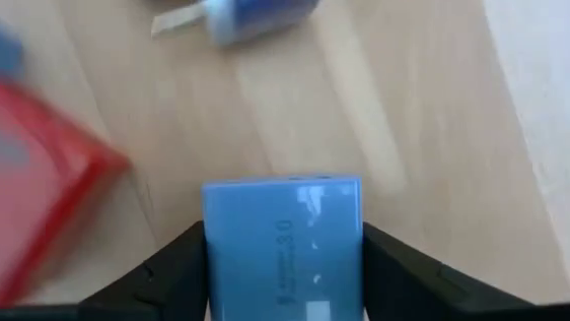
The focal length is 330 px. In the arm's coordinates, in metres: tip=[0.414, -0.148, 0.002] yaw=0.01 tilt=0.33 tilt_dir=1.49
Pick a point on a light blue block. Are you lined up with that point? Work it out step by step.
Light blue block: pixel (282, 222)
Spot straight below the gripper: (287, 237)
Offset right in the image: about -0.005 m
Offset up in the image: about 0.008 m
Image right, in the arm's axes = (cos(yaw), sin(yaw)) = (cos(0.01), sin(0.01)) = (1.000, 0.010)
Image up, in the arm's axes = (-sin(yaw), cos(yaw)) = (-0.010, 1.000)
Move = offset right * image right + offset up * image up = -0.005 * (1.000, 0.010) + 0.008 * (-0.010, 1.000) = (-0.005, 0.008) m
Target = tip + move = (0.414, -0.148) + (-0.005, 0.008) = (0.409, -0.140) m
Distance to move = sqrt((-0.005)^2 + 0.008^2) = 0.009 m
Lined up (within 0.02 m)? 0.009 < 0.02, so yes
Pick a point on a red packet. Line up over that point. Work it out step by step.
Red packet: pixel (23, 169)
Spot straight below the gripper: (287, 237)
Offset right in the image: about -0.073 m
Offset up in the image: about 0.023 m
Image right, in the arm's axes = (cos(yaw), sin(yaw)) = (cos(0.01), sin(0.01)) = (1.000, 0.010)
Image up, in the arm's axes = (-sin(yaw), cos(yaw)) = (-0.010, 1.000)
Move = offset right * image right + offset up * image up = -0.073 * (1.000, 0.010) + 0.023 * (-0.010, 1.000) = (-0.073, 0.022) m
Target = tip + move = (0.414, -0.148) + (-0.073, 0.022) = (0.341, -0.126) m
Distance to move = sqrt((-0.073)^2 + 0.022^2) = 0.076 m
Already lined up (within 0.02 m)? 0.076 >= 0.02, so no
